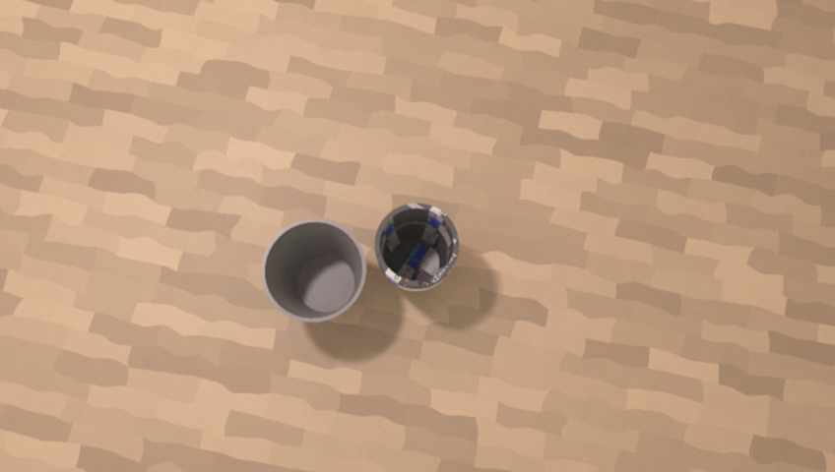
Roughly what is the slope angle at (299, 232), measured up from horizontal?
approximately 82°

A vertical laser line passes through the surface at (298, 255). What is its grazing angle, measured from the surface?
approximately 8°

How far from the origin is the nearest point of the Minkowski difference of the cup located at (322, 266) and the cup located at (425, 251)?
approximately 0.4 in

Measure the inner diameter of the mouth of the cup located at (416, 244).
approximately 2.4 in

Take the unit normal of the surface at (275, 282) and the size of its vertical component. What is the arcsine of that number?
approximately 8°

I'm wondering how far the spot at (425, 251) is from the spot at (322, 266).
approximately 4.0 in

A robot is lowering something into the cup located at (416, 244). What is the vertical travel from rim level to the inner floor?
approximately 3.7 in

